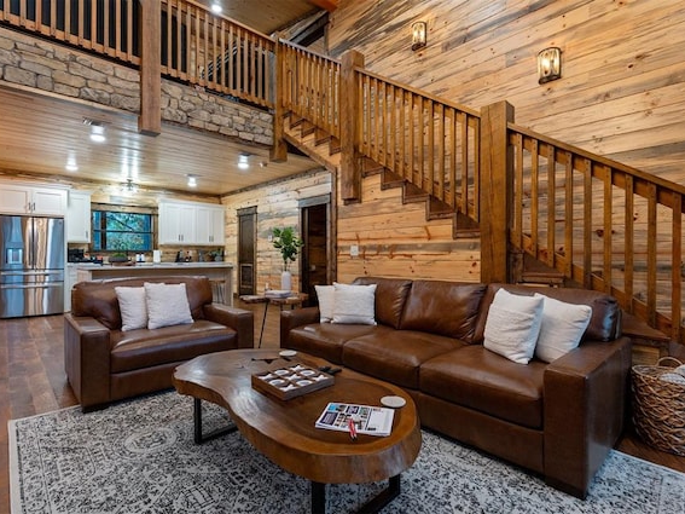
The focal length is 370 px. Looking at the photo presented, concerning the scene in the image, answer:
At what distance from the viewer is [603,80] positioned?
10.5 ft

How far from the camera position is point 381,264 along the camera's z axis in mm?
3963

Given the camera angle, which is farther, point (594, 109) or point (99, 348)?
point (594, 109)

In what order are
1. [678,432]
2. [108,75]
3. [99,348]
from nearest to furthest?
[678,432], [99,348], [108,75]

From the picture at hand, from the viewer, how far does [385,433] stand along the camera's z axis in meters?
1.41

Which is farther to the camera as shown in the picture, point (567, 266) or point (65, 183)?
point (65, 183)

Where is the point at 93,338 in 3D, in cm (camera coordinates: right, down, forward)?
(-172, 56, 254)

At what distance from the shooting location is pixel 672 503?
169 cm

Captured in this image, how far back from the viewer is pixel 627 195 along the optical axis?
2380 millimetres

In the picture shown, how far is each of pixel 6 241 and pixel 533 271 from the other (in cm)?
762

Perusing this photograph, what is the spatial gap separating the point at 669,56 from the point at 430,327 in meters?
2.75

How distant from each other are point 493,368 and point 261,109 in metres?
4.57

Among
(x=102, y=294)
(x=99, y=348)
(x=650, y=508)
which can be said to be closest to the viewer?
(x=650, y=508)

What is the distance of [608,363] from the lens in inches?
76.8

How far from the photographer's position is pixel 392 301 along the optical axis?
3.31 metres

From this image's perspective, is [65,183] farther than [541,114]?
Yes

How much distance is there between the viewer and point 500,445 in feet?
6.41

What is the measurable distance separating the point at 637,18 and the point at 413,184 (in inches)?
84.8

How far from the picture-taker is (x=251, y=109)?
16.5ft

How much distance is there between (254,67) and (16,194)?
15.2 ft

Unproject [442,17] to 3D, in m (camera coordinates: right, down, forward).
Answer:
(1.17, -2.79, 4.38)

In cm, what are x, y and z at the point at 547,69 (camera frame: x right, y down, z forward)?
(188, -171, 346)

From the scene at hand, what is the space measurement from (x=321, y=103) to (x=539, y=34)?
2.33 meters
